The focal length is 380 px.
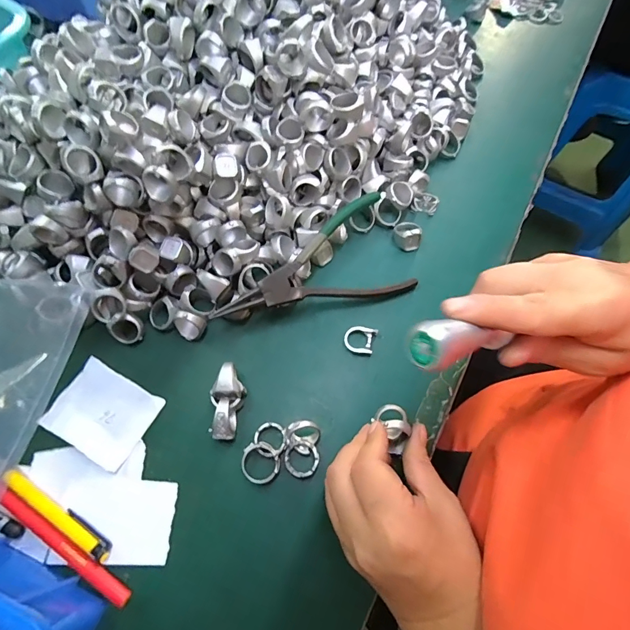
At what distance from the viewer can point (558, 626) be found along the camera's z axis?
0.503ft

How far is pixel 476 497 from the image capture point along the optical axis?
0.837 ft

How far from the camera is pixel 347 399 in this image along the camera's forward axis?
28.9 centimetres

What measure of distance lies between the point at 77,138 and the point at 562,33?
0.553 metres

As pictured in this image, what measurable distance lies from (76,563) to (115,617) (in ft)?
0.132

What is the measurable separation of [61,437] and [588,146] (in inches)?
57.67

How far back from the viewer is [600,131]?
1.091 m

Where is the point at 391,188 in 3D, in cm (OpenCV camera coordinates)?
(6.9, -11.3, 33.9)

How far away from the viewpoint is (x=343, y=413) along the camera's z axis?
28.4 centimetres

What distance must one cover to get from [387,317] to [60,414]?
0.260 meters

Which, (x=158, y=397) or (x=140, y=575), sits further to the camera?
(x=158, y=397)

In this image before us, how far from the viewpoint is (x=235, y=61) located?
329mm

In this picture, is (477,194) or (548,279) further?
(477,194)

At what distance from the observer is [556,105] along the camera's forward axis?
419 millimetres

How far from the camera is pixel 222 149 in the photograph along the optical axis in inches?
12.19

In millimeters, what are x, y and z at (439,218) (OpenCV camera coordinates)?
(120, -93, 362)

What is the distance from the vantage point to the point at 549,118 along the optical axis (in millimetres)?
413

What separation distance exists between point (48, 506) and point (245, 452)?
5.20 inches

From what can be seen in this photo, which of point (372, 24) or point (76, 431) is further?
point (372, 24)

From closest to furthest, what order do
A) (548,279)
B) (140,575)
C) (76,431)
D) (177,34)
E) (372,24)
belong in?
(548,279)
(140,575)
(76,431)
(177,34)
(372,24)

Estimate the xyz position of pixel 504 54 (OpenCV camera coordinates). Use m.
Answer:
(0.226, -0.311, 0.450)

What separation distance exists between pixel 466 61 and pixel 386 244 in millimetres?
242

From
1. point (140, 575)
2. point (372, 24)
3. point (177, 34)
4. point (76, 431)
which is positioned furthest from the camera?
point (372, 24)
